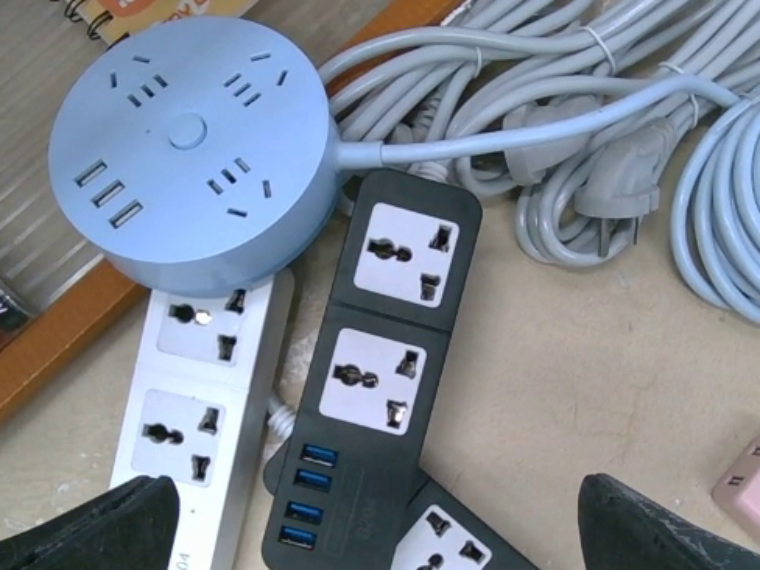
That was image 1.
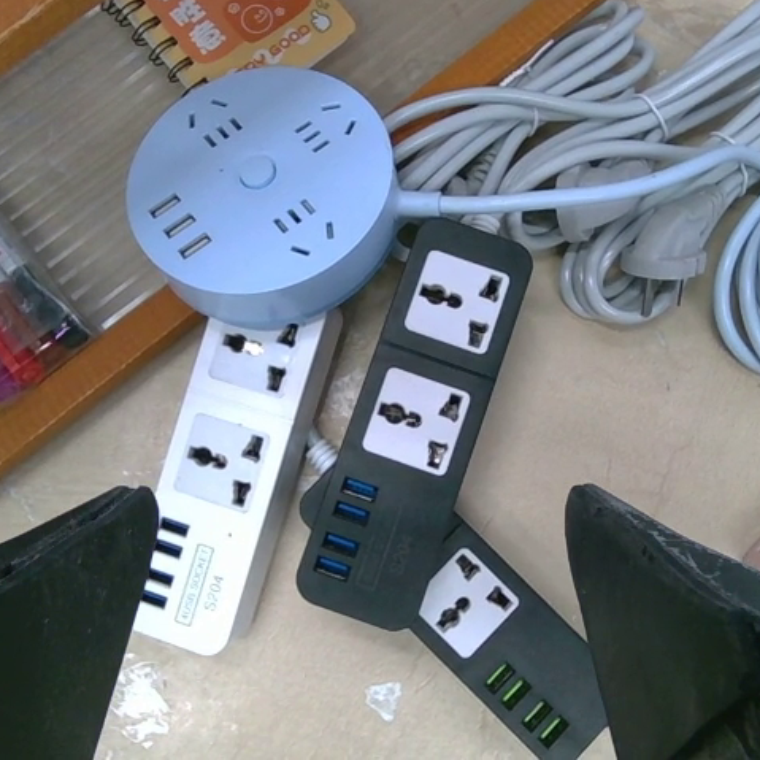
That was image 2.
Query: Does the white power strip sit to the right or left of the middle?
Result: Left
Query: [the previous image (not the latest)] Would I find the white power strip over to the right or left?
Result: Left
